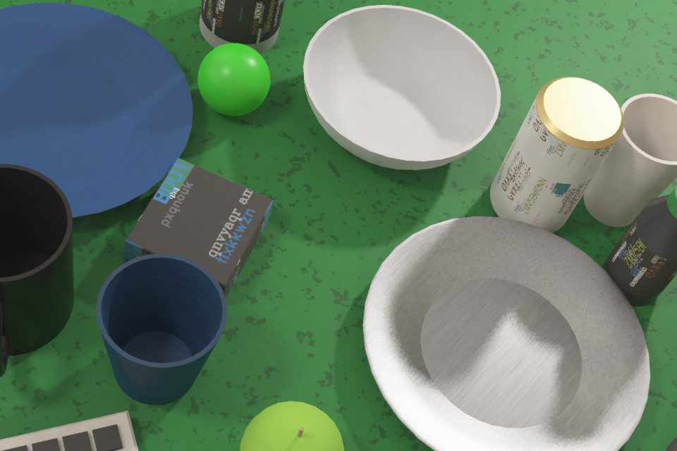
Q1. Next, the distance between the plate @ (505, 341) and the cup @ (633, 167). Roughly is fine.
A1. The distance is about 16 centimeters.

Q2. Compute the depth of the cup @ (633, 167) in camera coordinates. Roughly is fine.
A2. About 84 centimeters.

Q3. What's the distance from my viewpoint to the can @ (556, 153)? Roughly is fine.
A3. Approximately 80 centimeters.

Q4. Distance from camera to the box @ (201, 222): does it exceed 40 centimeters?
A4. yes

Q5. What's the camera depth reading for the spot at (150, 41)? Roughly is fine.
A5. The spot at (150, 41) sits about 90 centimeters away.

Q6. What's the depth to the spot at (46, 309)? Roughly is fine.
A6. It's 73 centimeters away.

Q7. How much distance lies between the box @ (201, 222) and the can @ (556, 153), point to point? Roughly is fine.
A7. I get 26 centimeters.

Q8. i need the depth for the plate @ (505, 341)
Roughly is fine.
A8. That's 83 centimeters.

